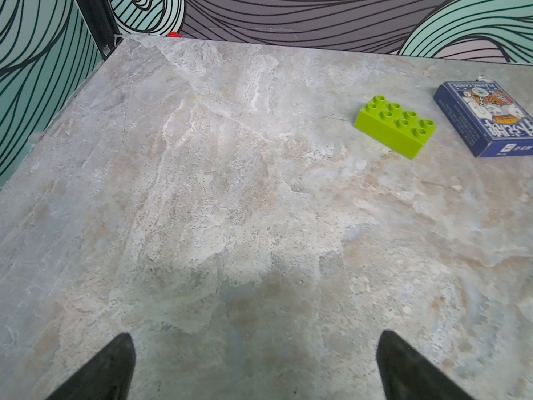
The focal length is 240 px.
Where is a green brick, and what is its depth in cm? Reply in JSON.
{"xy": [396, 127], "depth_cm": 23.2}
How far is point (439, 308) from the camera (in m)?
0.162
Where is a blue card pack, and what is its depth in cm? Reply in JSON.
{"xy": [497, 130], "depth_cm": 22.8}
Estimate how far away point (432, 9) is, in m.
0.330
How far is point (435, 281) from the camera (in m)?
0.172
